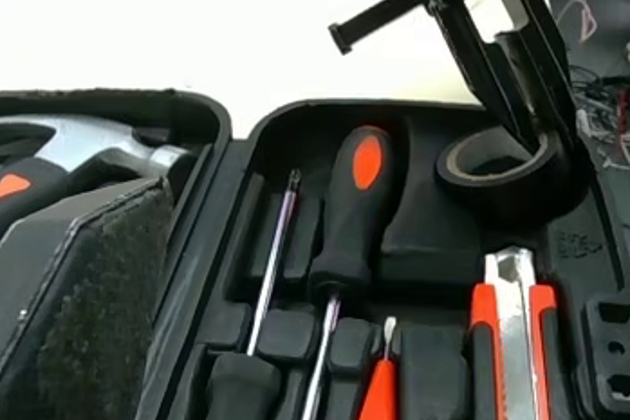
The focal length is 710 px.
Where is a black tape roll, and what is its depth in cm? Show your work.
Pixel: (518, 188)
Endpoints: (450, 191), (568, 164)
Apparent span = sqrt((568 - 450)^2 + (191 - 164)^2) = 121 px
Physical span ≈ 4.5 cm
Distance = focal length * physical span / apparent span = 710 * 4.5 / 121 = 26.4 cm
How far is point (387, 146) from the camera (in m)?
0.283
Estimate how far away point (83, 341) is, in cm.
6.9
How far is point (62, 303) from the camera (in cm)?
6.5
